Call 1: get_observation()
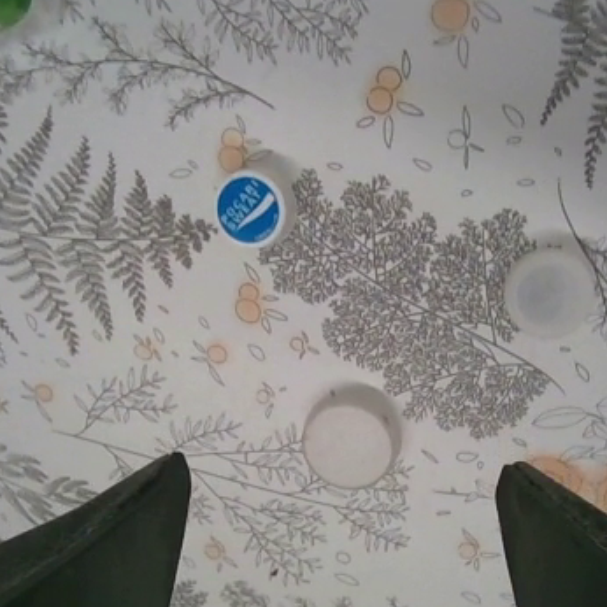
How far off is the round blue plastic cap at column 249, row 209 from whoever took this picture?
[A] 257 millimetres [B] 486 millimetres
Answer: A
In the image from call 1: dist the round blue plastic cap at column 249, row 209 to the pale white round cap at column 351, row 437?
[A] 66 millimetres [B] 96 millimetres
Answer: B
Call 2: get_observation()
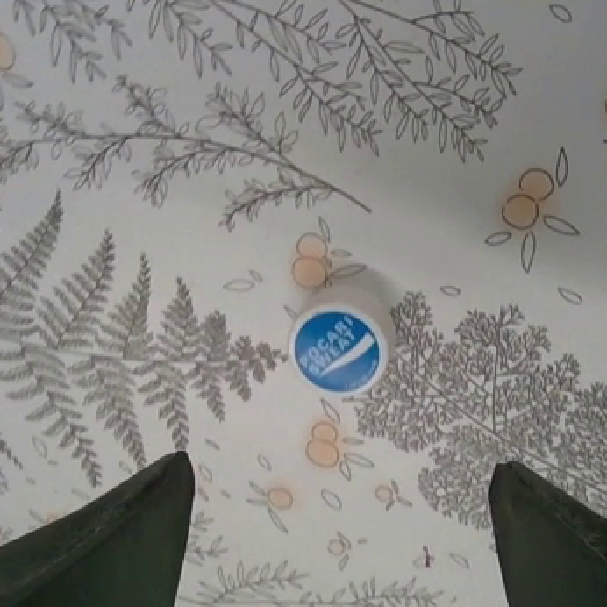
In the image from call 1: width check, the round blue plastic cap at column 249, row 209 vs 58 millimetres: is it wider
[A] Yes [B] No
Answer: B
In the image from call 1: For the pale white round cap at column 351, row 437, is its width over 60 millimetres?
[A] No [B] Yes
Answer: A
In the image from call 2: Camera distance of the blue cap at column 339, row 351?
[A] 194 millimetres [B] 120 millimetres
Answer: A
